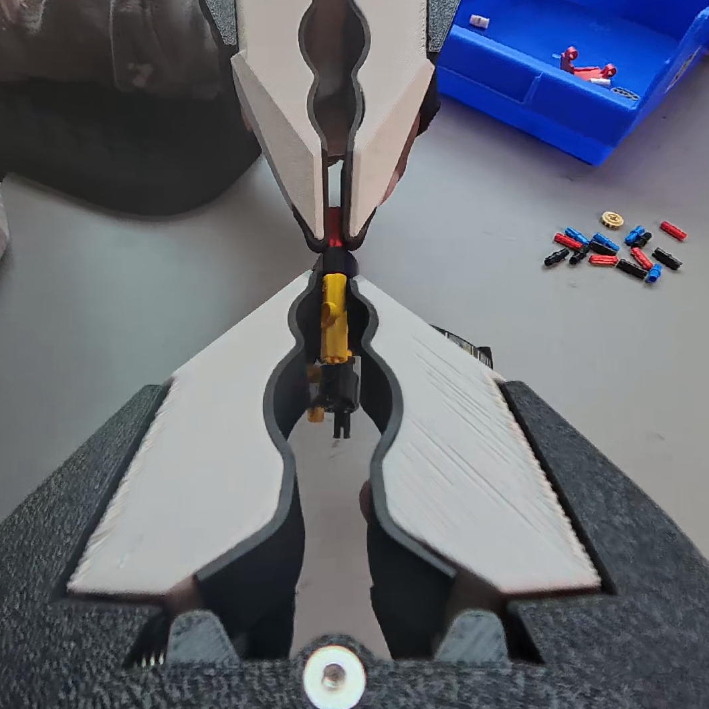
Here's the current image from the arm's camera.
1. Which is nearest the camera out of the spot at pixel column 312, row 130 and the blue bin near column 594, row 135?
That would be the spot at pixel column 312, row 130.
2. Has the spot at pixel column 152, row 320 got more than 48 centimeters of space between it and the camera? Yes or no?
no
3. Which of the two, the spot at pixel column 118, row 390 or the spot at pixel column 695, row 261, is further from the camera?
The spot at pixel column 695, row 261 is further.
